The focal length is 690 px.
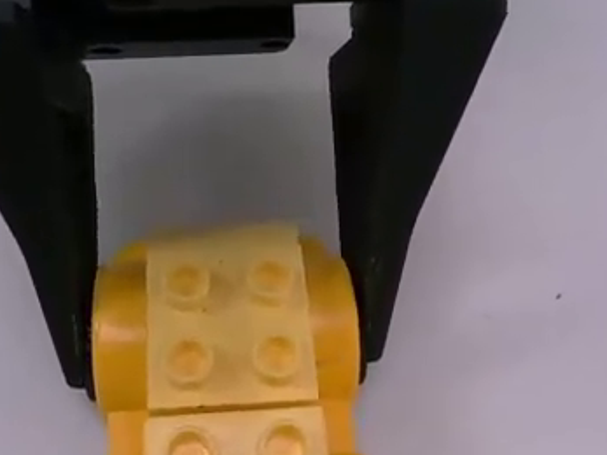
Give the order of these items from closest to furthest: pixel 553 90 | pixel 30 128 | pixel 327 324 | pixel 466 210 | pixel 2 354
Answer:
pixel 30 128
pixel 327 324
pixel 2 354
pixel 466 210
pixel 553 90

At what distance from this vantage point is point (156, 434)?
0.118 metres

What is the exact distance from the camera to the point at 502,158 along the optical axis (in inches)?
8.36

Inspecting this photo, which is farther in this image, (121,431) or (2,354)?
(2,354)

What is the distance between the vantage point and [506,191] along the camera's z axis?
205mm

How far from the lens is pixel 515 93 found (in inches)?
8.96

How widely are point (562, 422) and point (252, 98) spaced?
0.127 metres

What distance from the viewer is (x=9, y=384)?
157mm

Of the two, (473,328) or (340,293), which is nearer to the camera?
(340,293)

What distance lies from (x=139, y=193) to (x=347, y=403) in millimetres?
86

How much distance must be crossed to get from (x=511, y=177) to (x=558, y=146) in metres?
0.022

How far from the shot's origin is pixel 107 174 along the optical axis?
0.193m

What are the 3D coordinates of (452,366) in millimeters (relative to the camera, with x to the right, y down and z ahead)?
(37, 35, 173)

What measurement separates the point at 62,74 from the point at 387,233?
7.0cm

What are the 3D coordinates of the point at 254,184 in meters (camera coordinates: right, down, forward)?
(-0.014, -0.012, 0.197)

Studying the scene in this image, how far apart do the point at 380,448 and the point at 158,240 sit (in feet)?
0.232

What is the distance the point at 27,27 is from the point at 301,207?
0.314 feet

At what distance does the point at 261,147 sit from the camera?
0.204 m

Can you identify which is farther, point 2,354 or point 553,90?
point 553,90

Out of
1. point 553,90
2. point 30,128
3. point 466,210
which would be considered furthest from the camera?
point 553,90

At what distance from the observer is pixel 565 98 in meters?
0.229

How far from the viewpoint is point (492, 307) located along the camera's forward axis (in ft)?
0.601

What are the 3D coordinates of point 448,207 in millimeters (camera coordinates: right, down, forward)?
(41, -5, 200)
